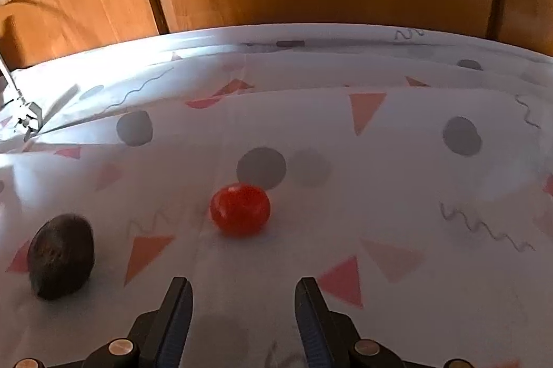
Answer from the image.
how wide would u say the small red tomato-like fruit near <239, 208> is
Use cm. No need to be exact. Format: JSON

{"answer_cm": 3}

